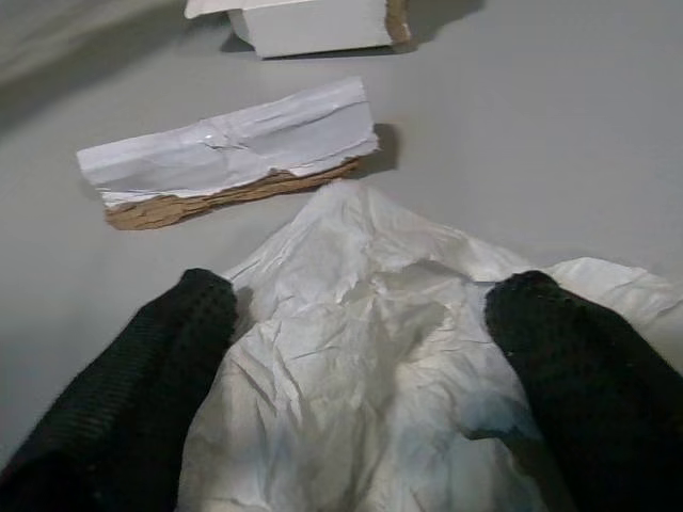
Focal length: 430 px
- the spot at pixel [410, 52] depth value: 18.9 centimetres
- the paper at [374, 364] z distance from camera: 8.5 centimetres
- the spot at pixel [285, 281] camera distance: 10.0 centimetres
